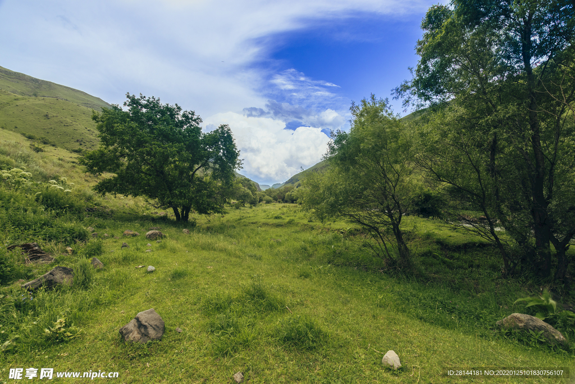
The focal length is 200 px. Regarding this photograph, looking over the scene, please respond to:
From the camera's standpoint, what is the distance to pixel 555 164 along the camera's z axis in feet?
27.1

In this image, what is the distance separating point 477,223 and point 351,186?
6.61m

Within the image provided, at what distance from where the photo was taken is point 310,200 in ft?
38.0

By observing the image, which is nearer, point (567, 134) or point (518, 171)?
point (567, 134)

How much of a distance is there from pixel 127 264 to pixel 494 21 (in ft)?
58.7

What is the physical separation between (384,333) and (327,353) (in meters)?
1.93

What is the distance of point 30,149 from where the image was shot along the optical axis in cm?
2652

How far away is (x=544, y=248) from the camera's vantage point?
805cm

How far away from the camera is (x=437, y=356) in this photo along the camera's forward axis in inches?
175

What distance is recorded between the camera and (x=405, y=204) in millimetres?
10172

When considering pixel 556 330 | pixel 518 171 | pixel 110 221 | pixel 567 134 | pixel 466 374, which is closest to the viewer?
pixel 466 374

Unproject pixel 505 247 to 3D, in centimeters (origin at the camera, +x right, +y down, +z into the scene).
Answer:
(1102, 281, 1034)

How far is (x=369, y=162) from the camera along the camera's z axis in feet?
31.5

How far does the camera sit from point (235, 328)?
4.88 metres

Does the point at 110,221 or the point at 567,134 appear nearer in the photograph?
the point at 567,134

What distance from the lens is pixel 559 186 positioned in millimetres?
8172

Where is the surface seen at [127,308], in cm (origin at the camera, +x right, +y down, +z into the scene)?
(-425, 308, 543)

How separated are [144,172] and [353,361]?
19.5 metres

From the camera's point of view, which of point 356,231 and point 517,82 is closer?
point 517,82

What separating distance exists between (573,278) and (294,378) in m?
11.4

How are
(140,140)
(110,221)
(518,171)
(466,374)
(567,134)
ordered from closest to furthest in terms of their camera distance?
(466,374) < (567,134) < (518,171) < (110,221) < (140,140)

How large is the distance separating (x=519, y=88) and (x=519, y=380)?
9.91 meters

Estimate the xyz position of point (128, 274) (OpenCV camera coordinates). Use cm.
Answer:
(-555, 288, 713)
